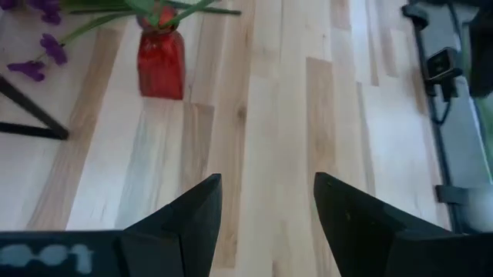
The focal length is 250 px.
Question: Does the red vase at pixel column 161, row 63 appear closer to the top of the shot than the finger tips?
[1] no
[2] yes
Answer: 2

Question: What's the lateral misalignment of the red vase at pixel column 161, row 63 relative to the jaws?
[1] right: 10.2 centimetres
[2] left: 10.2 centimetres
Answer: 2

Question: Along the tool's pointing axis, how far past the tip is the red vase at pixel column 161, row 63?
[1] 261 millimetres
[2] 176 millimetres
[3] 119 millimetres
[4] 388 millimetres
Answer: 2

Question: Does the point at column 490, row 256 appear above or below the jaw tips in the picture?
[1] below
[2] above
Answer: 1

